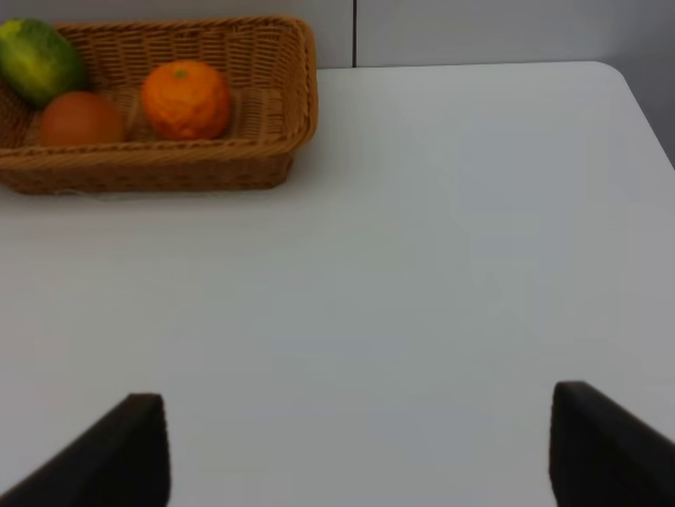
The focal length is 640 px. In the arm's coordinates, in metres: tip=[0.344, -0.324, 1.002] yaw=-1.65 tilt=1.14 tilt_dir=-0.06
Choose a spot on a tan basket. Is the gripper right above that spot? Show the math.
Tan basket: pixel (159, 174)
Where the gripper would land: below the picture
Gap right in the picture: about -0.143 m
Gap up in the picture: about 0.344 m
Picture right, in the arm's axes = (cos(yaw), sin(yaw)) = (cos(-1.65), sin(-1.65)) = (-0.079, -0.997)
Picture up, in the arm's axes = (-sin(yaw), cos(yaw)) = (0.997, -0.079)
Move = gap right * picture right + gap up * picture up = -0.143 * (-0.079, -0.997) + 0.344 * (0.997, -0.079) = (0.354, 0.115) m
Target = tip + move = (0.344, -0.324) + (0.354, 0.115) = (0.698, -0.209) m
Distance to move = sqrt(0.354^2 + 0.115^2) = 0.372 m
Lined up (within 0.02 m)? 0.372 >= 0.02, so no
